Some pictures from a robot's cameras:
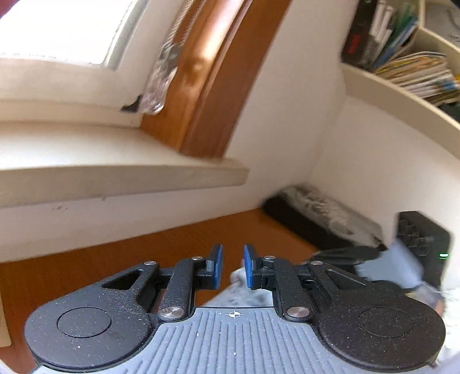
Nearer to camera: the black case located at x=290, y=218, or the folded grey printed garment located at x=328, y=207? I'd say the black case.
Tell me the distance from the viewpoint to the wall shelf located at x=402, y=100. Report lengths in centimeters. 43.6 centimetres.
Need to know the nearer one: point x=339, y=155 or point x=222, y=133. Going with point x=222, y=133.
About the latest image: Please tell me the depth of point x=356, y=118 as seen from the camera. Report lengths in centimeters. About 66.8 centimetres.
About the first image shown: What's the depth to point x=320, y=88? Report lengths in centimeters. Somewhere near 46.1 centimetres.
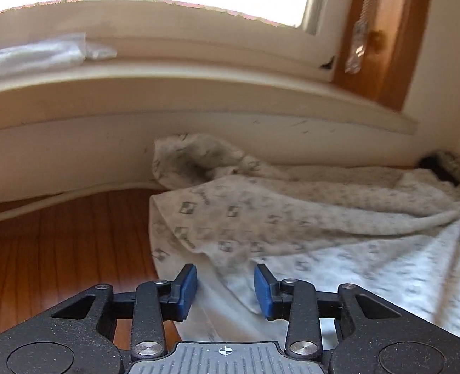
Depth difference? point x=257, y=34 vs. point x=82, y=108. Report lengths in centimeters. 16.2 centimetres farther.
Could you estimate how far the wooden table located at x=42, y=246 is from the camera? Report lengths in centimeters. The camera is 15.7 centimetres from the wooden table located at x=42, y=246.
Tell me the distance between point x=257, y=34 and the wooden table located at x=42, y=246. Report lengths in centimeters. Estimated: 34.0 centimetres.
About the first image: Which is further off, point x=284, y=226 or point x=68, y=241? Point x=284, y=226 is the more distant one.
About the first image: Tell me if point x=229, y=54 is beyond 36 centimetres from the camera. nope
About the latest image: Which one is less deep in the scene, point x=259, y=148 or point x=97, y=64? point x=97, y=64
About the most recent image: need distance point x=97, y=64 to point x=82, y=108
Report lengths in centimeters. Roughly 6.1 centimetres.
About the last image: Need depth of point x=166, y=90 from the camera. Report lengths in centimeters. Roughly 17.6 centimetres.
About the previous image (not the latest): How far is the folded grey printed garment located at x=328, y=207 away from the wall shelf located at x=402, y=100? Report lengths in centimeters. Best guess: 41.4 centimetres.
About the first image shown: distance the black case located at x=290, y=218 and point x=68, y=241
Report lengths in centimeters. Roughly 44.0 centimetres in a straight line.
